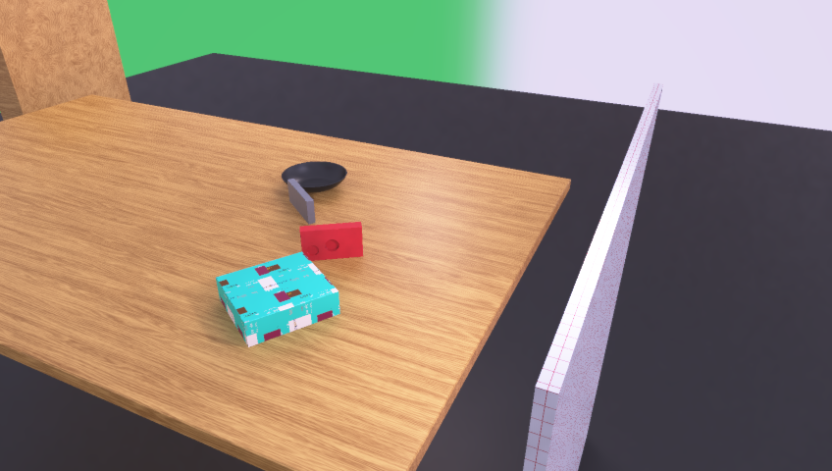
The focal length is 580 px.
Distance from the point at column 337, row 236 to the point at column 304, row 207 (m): 0.183m
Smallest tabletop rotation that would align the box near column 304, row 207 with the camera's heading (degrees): 29 deg
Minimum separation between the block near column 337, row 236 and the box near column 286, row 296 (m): 0.042m
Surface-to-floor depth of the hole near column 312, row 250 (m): 0.005m
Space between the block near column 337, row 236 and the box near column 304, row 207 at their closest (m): 0.133m
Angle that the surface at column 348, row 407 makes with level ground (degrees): 0 deg
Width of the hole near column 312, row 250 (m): 0.024m
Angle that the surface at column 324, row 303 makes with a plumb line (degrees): 0 deg
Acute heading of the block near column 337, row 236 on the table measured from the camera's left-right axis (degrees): 10 deg
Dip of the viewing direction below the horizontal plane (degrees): 30 deg
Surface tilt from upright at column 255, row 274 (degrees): 90 deg
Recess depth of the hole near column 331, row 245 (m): 0.010m
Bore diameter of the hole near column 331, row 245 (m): 0.028m
